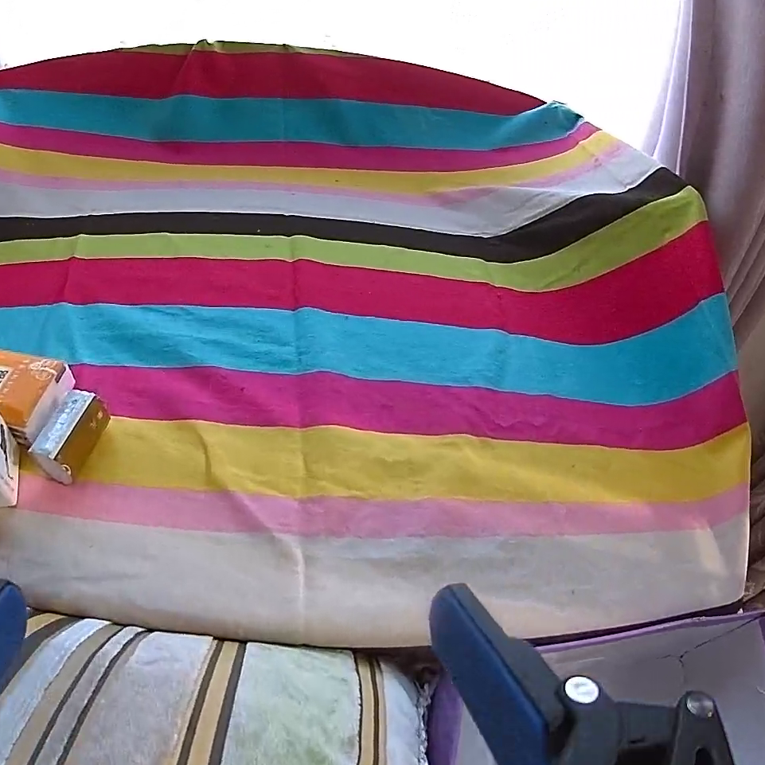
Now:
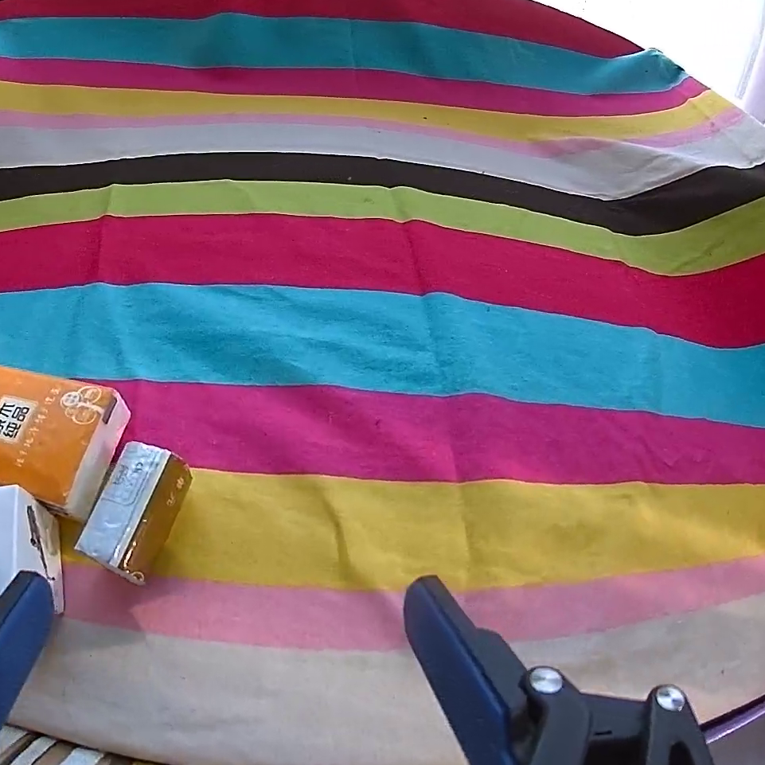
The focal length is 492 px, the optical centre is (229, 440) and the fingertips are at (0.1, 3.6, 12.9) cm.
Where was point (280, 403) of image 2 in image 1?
[177, 378]
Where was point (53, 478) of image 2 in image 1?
[19, 410]
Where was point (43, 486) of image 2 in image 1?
[12, 416]
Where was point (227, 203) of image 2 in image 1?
[161, 249]
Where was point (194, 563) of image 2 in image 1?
[107, 472]
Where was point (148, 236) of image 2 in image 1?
[102, 272]
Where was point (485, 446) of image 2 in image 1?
[324, 405]
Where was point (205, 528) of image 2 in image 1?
[117, 452]
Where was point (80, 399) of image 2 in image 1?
[42, 366]
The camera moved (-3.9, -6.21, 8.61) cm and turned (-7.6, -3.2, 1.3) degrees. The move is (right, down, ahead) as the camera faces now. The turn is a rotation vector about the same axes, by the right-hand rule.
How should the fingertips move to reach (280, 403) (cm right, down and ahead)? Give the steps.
In image 1: (177, 378)
Lens distortion: small
Corrected for the turn = (177, 378) rotated by (7.6, 3.2, -1.3) degrees = (202, 312)
Shift in y = 312 - 403 = -91 px
Pixels from centre = 312 - 440 = -128 px
Depth = (focal length * move down - pixels from centre * move ahead) / shift = (492 * (-6.21) - (-128) * 8.61) / (-91) = (-3055.32 - (-1102.08)) / (-91) = -1953.24 / (-91) = 21.5 cm
Right of the camera = (x - centre x) * depth / focal length = (280 - 229) * 21.5 / 492 = 2.2 cm
Down from the camera = (y - centre y) * depth / focal length = (403 - 440) * 21.5 / 492 = -1.6 cm
Offset = (right, down, depth) - fingertips = (2.2, -1.6, 21.5) - (0.1, 3.6, 12.9) = (2.1, -5.2, 8.6) cm
Would the fingertips close on that exact spot? no
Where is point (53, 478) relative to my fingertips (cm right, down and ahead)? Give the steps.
In image 1: (19, 410)
Lens distortion: small
Corrected for the turn = (19, 410) rotated by (7.6, 3.2, -1.3) degrees = (46, 349)
Shift in y = 349 - 478 = -129 px
Pixels from centre = 349 - 440 = -91 px
Depth = (focal length * move down - pixels from centre * move ahead) / shift = (492 * (-6.21) - (-91) * 8.61) / (-129) = (-3055.32 - (-783.51)) / (-129) = -2271.81 / (-129) = 17.6 cm
Right of the camera: about -6.6 cm
Down from the camera: about 1.4 cm
Offset = (right, down, depth) - fingertips = (-6.6, 1.4, 17.6) - (0.1, 3.6, 12.9) = (-6.7, -2.2, 4.7) cm
Would the fingertips close on that exact spot? no
